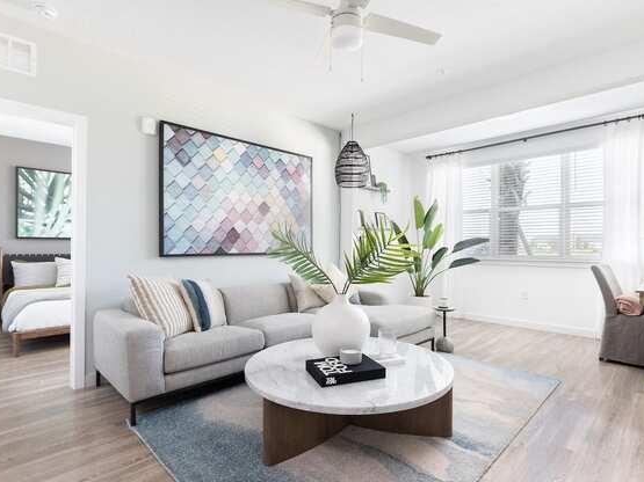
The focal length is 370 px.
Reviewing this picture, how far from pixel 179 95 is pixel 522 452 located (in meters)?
3.69

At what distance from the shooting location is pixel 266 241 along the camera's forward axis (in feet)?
13.1

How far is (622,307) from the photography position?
3.33 meters

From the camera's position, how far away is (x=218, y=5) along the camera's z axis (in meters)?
2.34

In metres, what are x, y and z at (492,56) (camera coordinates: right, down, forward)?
(1.38, -1.49, 2.92)

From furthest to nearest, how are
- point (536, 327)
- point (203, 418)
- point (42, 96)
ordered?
point (536, 327) → point (42, 96) → point (203, 418)

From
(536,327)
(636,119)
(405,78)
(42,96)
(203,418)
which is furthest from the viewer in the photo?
(536,327)

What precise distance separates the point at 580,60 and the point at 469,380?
2.73m

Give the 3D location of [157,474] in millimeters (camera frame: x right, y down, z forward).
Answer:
(-770, 1095, 1736)

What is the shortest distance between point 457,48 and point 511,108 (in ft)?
2.98

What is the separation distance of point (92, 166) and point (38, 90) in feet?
1.95

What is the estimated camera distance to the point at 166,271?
3.30 m

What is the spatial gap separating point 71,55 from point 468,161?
481 centimetres

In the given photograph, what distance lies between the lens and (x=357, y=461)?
1.80 meters

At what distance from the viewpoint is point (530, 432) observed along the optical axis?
209 cm

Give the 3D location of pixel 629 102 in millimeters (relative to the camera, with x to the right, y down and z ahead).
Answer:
(3215, -1449, 3752)

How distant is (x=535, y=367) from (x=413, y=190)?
11.1 ft

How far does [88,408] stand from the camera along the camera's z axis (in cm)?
245

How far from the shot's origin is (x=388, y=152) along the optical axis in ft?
18.1

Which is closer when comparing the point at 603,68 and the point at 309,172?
the point at 603,68

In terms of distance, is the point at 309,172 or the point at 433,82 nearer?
the point at 433,82

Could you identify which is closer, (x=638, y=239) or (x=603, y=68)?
(x=603, y=68)

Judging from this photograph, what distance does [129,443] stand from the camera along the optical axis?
201cm
